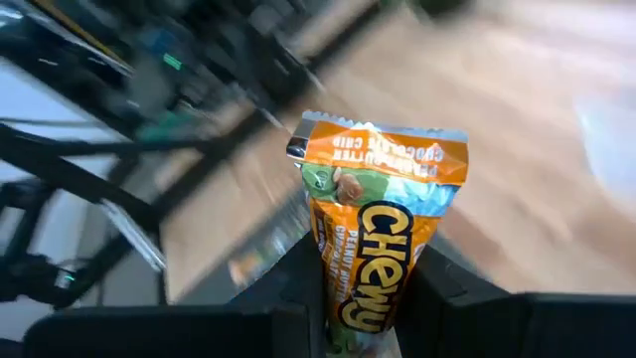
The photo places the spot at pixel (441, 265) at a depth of 2.8 in.
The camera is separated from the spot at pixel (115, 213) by 22.4 in.
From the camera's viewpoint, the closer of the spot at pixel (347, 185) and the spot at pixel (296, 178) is the spot at pixel (347, 185).
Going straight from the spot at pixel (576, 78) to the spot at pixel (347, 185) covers 15.7 in.
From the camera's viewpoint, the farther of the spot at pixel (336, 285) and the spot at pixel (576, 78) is the spot at pixel (576, 78).
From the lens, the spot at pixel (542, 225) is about 11.5 in away.
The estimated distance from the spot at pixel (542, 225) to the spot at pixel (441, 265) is 11.2 in.
